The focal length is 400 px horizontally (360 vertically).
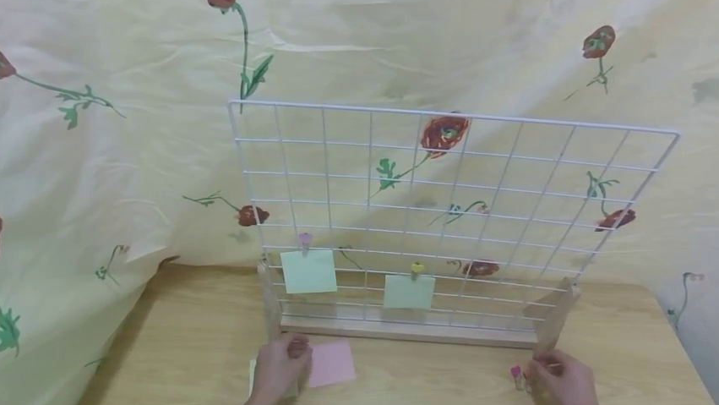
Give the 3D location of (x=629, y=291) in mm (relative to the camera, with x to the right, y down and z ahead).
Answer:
(528, 193, 759)

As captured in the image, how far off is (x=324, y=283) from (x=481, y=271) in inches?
13.02

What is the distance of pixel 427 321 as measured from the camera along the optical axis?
0.701 metres

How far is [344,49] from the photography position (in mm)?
431

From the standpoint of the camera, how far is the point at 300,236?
0.579 m

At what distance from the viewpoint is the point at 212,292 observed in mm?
785

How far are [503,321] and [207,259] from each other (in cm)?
58.1

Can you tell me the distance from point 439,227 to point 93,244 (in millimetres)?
506

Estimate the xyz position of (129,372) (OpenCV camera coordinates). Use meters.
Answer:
(-0.376, 0.307, 0.668)

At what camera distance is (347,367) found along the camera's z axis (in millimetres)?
673

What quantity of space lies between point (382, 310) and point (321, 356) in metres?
0.135

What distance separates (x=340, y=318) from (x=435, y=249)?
0.734 ft

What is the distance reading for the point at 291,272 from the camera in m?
0.595

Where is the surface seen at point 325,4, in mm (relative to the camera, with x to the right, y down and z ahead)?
(-32, -214, 393)

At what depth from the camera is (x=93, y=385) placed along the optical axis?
65.6cm

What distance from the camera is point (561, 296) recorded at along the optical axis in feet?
1.931

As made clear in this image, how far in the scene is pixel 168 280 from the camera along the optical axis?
80.8 cm
